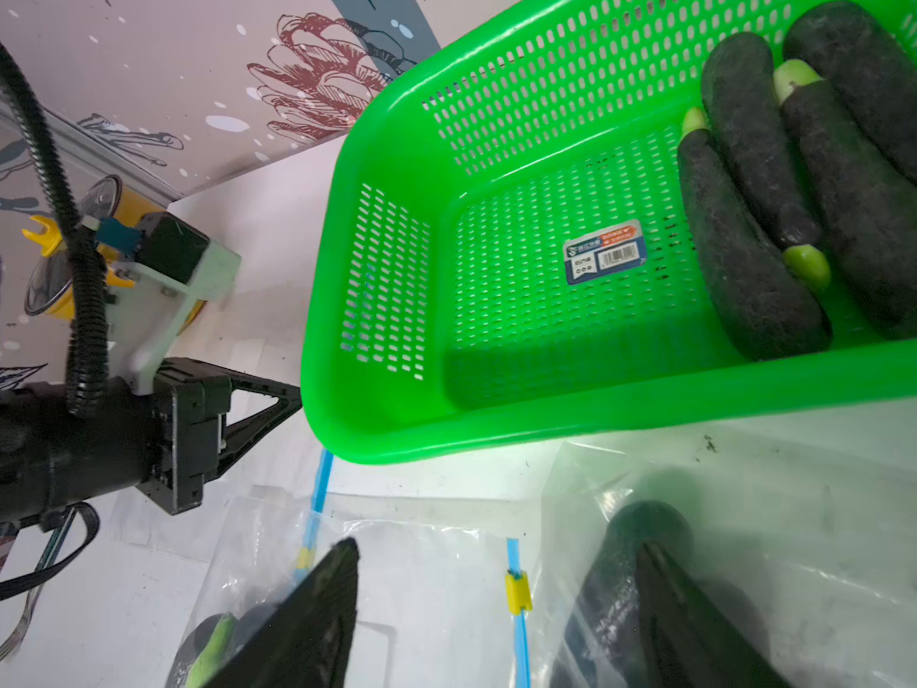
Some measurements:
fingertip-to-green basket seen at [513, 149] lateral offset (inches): right: 0.4
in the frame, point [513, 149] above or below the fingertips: above
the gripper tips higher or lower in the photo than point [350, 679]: higher
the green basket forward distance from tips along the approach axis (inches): 11.4
